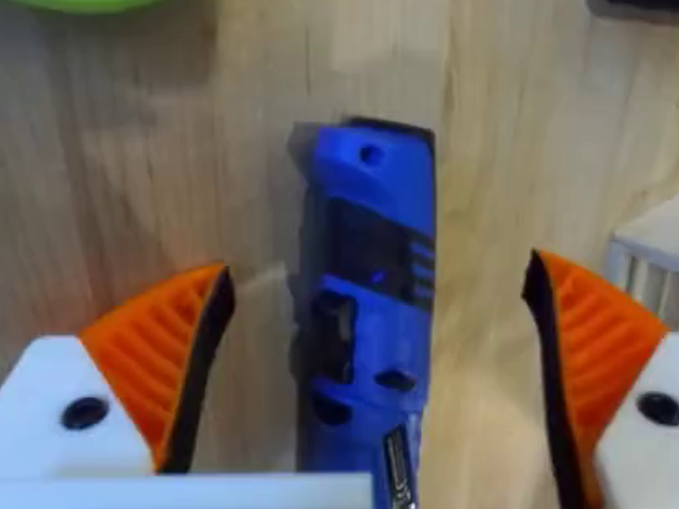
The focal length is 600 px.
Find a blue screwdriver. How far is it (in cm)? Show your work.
Position in the image: (364, 299)
Edge pixels: (309, 335), (431, 339)
Apparent size = √((431 - 309)² + (339 - 335)²) = 122 px
Physical size ≈ 4.4 cm
Depth = focal length · physical size / apparent size = 600 · 4.4 / 122 = 21.6 cm
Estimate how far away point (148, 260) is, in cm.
18.2
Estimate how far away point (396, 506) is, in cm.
22.8
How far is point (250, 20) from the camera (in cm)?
17.3
